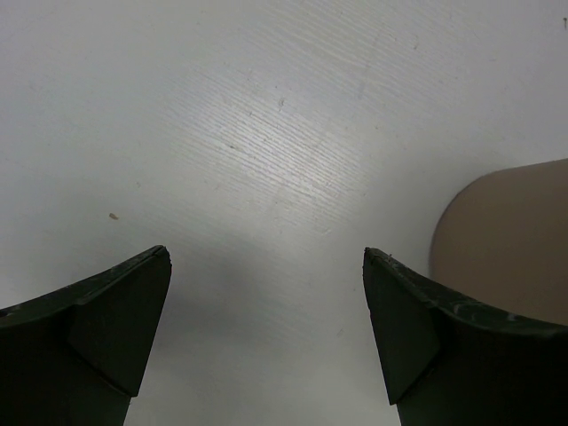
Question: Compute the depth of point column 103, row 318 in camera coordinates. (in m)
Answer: ~0.094 meters

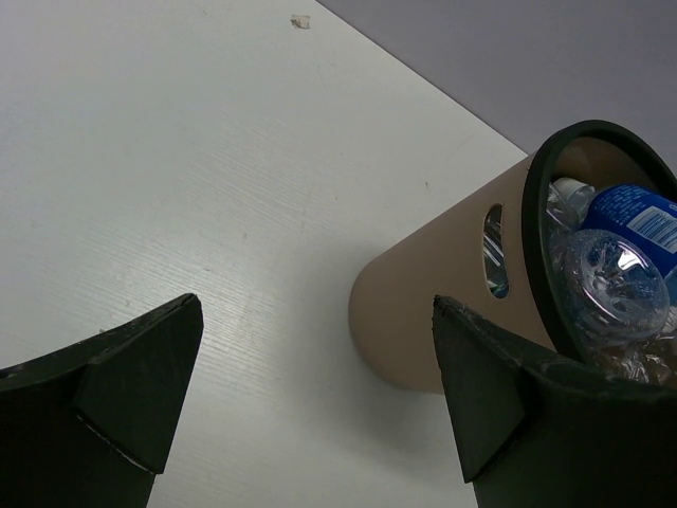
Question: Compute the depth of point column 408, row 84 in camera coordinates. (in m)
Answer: ~0.586 meters

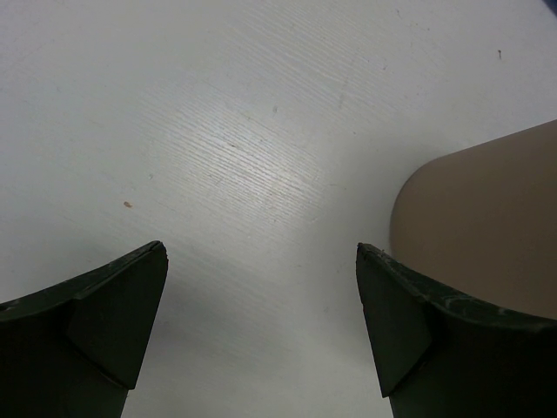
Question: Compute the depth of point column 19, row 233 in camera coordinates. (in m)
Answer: ~0.264 meters

